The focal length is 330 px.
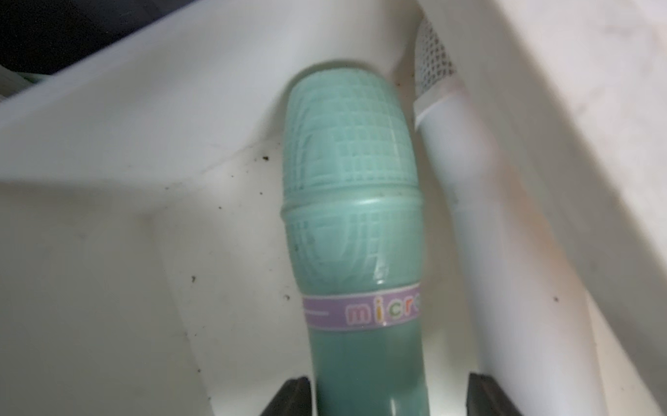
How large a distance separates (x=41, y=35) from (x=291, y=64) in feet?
1.210

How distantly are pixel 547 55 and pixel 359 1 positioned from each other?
0.197ft

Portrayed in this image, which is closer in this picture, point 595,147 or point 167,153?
point 595,147

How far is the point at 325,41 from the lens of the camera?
0.099 metres

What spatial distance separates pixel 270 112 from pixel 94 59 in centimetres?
5.1

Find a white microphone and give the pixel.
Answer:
(476, 219)

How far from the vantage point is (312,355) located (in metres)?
0.097

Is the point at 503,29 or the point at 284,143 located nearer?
the point at 503,29

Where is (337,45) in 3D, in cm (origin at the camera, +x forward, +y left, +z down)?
(10.2, -0.2, -4.7)

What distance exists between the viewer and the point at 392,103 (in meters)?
0.101

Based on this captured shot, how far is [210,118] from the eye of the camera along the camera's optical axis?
0.114m

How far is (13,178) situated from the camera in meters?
0.107

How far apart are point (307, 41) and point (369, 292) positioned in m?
0.069

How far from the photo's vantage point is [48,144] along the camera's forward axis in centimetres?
10.0

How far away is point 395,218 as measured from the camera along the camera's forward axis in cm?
8.9

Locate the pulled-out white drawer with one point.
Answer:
(68,270)

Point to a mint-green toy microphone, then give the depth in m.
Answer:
(353, 199), 0.087 m

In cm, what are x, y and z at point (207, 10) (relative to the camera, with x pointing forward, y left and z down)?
(8.1, 2.8, -4.2)

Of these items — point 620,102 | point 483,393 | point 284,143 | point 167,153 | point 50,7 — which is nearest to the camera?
point 620,102

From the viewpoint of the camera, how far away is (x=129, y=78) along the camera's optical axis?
89 mm
